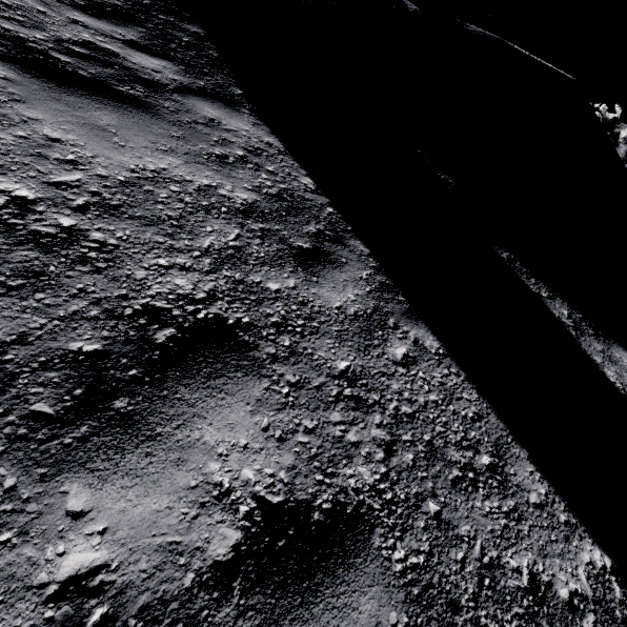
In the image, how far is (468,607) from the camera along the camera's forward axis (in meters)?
1.56

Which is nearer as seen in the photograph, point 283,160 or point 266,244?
point 266,244

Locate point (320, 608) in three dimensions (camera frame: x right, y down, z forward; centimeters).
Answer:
(3, 112, 131)

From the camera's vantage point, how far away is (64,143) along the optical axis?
238 centimetres

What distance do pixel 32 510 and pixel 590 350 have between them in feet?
17.4

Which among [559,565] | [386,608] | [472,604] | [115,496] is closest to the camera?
[115,496]

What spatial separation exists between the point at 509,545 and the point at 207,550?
1620mm

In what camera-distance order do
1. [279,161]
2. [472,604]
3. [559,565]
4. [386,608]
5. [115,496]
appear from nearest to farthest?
1. [115,496]
2. [386,608]
3. [472,604]
4. [559,565]
5. [279,161]

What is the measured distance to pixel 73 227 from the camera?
194 centimetres

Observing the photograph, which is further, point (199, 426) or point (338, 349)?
point (338, 349)

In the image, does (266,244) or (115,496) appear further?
(266,244)

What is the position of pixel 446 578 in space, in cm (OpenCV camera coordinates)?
(62, 123, 160)

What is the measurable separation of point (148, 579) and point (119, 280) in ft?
4.56

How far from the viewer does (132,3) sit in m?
5.18

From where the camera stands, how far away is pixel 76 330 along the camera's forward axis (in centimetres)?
157

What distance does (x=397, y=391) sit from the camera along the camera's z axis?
7.34ft

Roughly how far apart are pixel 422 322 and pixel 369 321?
1.94 ft

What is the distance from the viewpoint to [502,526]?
1.93m

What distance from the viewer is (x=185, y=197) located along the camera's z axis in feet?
8.51

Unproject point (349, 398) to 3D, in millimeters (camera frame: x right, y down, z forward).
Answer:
(216, 504, 2028)

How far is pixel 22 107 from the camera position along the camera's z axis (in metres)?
2.45

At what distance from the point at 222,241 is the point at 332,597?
6.93ft

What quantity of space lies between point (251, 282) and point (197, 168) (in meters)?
1.38
